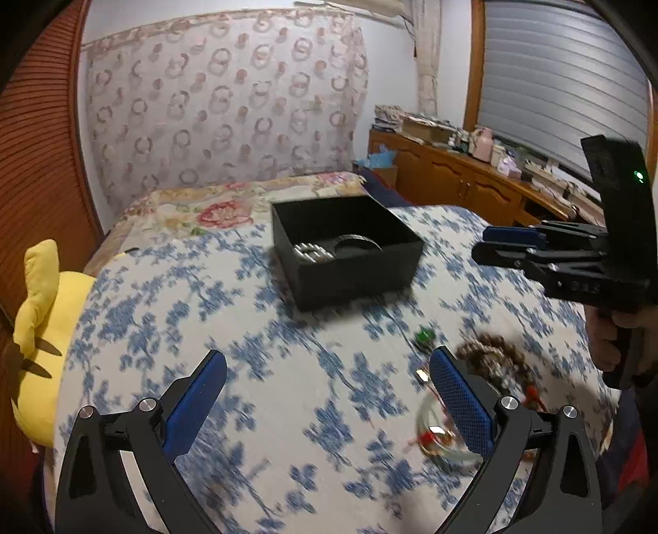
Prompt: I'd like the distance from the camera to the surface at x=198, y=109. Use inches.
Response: 53.8

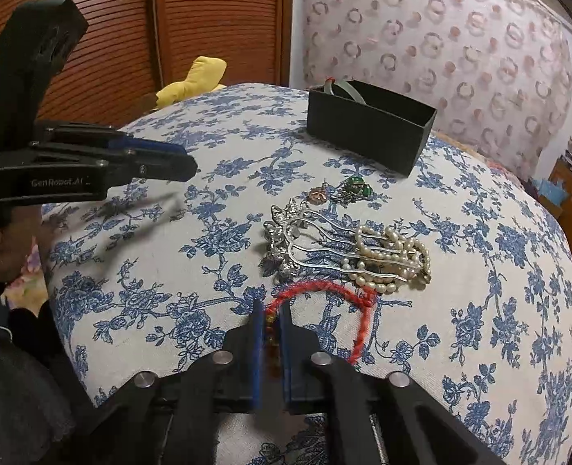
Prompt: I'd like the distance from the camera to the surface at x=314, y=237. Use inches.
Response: 6.6

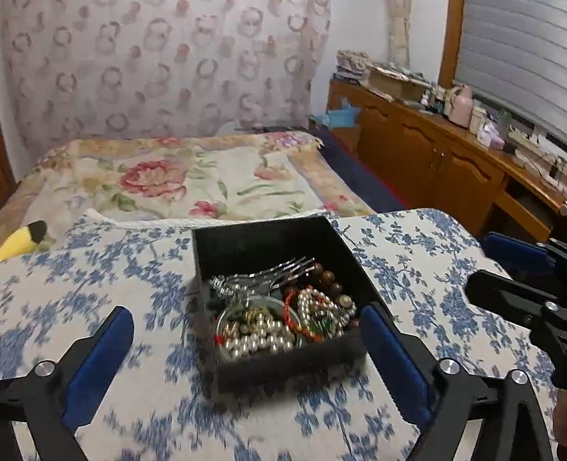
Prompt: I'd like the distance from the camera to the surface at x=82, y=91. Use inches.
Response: 54.0

